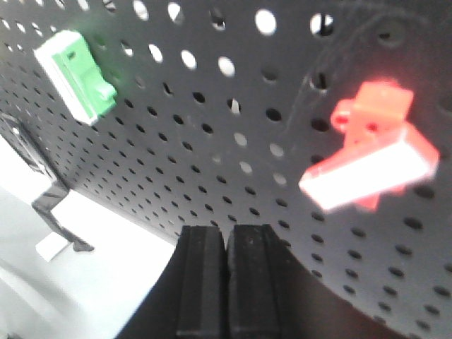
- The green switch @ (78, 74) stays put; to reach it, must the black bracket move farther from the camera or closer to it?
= closer
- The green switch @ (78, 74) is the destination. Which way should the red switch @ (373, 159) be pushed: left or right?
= left
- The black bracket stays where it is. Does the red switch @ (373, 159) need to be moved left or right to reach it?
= left
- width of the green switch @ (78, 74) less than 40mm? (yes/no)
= yes
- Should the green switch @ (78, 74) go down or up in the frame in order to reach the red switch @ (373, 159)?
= down
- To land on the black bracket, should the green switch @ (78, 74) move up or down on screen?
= down
